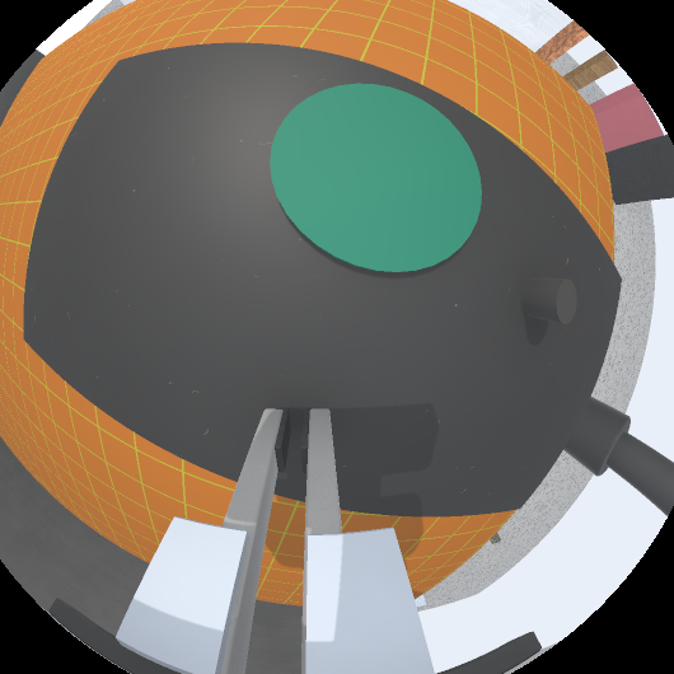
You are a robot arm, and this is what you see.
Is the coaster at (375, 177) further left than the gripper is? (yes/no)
no
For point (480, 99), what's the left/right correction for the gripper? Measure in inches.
4 in to the right, more or less.
